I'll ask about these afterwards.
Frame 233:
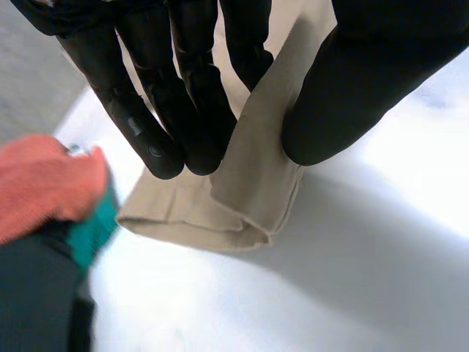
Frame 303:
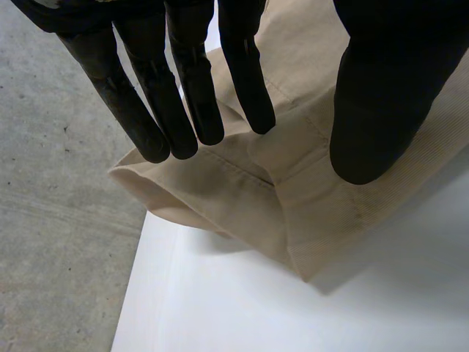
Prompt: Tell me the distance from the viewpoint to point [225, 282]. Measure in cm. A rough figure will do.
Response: 21

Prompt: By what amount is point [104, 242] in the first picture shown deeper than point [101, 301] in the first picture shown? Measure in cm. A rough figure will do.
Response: 4

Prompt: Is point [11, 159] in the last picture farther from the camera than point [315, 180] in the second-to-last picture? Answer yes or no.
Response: yes

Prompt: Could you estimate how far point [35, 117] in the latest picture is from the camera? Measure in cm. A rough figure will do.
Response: 45

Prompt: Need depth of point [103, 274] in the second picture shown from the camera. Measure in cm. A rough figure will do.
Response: 45

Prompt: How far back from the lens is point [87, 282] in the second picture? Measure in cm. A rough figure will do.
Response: 43

